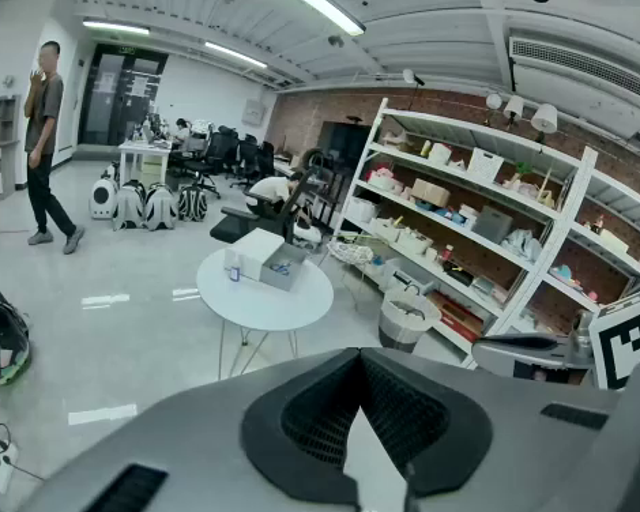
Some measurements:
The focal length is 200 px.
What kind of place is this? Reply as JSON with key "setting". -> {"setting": "office or workshop"}
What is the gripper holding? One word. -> Nothing
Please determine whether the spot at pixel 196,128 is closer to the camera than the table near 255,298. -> no
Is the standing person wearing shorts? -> No, long dark trousers.
